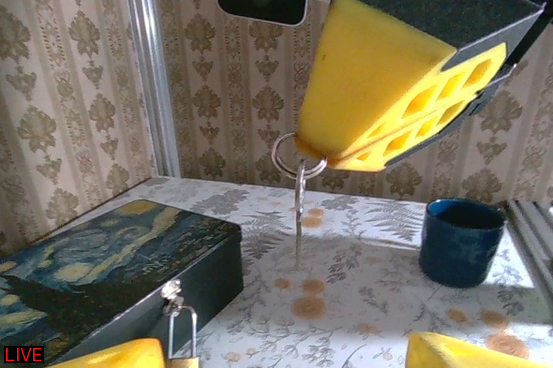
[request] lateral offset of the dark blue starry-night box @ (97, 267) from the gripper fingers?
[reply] 18 cm to the left.
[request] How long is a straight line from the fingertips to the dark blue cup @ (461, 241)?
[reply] 38 cm.
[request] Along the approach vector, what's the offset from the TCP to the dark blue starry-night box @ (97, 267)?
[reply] 22 cm.
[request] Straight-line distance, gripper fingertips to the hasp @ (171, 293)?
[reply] 26 cm.
